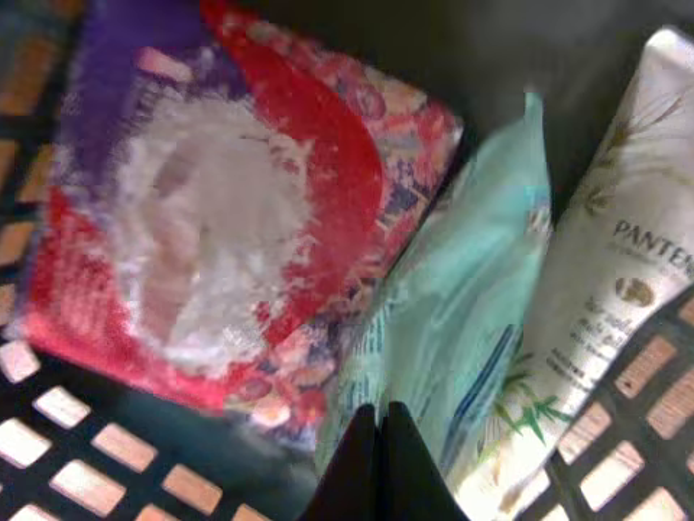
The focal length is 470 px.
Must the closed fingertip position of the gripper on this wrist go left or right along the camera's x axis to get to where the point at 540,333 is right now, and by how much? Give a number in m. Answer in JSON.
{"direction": "right", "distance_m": 0.064}

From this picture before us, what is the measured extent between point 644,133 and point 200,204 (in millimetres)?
147

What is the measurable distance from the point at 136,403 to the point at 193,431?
30mm

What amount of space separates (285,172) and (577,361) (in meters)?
0.113

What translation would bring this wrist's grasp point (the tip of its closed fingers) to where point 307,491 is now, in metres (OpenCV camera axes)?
(-0.027, 0.081, 0.141)

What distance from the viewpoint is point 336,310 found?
146 mm

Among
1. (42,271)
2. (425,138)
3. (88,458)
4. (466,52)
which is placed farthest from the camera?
(88,458)

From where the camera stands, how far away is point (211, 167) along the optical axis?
0.138 meters

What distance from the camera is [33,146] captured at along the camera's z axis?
177mm

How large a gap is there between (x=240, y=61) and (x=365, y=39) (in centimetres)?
6.7

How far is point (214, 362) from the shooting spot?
155mm

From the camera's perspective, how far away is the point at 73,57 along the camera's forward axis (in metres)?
0.165

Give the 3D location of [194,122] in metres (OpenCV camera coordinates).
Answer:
(-0.043, -0.039, 0.137)

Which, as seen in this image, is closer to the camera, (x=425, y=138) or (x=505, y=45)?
(x=425, y=138)

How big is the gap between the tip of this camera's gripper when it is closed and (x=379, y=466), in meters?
0.024

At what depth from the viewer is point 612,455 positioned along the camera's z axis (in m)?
0.162

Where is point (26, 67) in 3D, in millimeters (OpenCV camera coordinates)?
(-99, -60, 153)

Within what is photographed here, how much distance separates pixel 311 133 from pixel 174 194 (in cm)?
4.4

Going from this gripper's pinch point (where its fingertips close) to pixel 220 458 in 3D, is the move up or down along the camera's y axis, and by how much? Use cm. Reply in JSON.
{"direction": "down", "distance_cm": 6.2}

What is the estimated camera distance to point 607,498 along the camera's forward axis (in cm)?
15.5

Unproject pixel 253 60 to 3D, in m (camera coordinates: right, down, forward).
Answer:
(-0.026, -0.056, 0.135)

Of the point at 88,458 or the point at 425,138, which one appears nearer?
the point at 425,138

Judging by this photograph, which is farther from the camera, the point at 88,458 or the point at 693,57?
the point at 88,458

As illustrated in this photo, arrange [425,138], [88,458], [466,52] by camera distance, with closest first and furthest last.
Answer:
[425,138], [466,52], [88,458]

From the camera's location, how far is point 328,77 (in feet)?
0.440

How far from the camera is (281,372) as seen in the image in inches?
6.20

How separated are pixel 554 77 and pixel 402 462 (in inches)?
6.38
